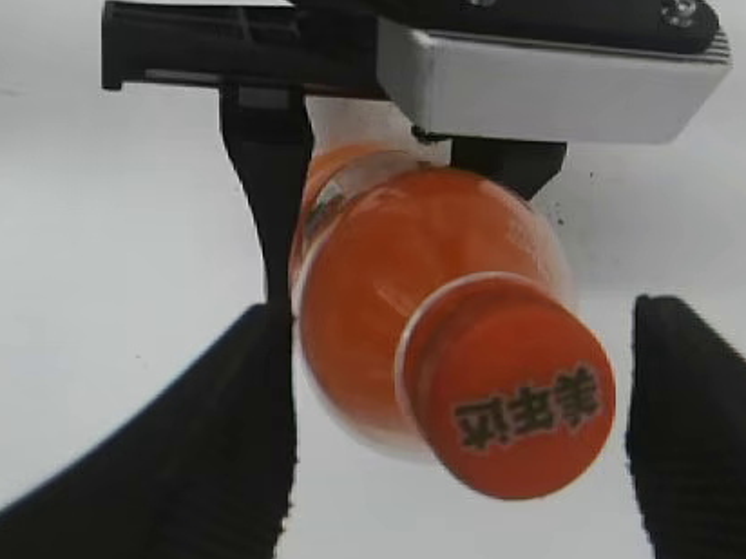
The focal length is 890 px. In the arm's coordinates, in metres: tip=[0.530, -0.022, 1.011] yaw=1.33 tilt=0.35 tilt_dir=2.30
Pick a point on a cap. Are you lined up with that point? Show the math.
Cap: pixel (511, 404)
Going straight down, the gripper lands at: (383, 231)
Offset right in the image ≈ 0.014 m
Offset up in the image ≈ -0.018 m
Image right, in the arm's axes = (cos(yaw), sin(yaw)) = (cos(1.33), sin(1.33)) = (0.238, 0.971)
Image up, in the arm's axes = (-sin(yaw), cos(yaw)) = (-0.971, 0.238)
Move = offset right · image right + offset up · image up = 0.014 · (0.238, 0.971) + (-0.018) · (-0.971, 0.238) = (0.021, 0.009) m
Goal = tip + move = (0.530, -0.022) + (0.021, 0.009) = (0.551, -0.013) m
Length of the move = √(0.021² + 0.009²) = 0.023 m
Lined up (within 0.02 m)? 0.023 ≥ 0.02, so no
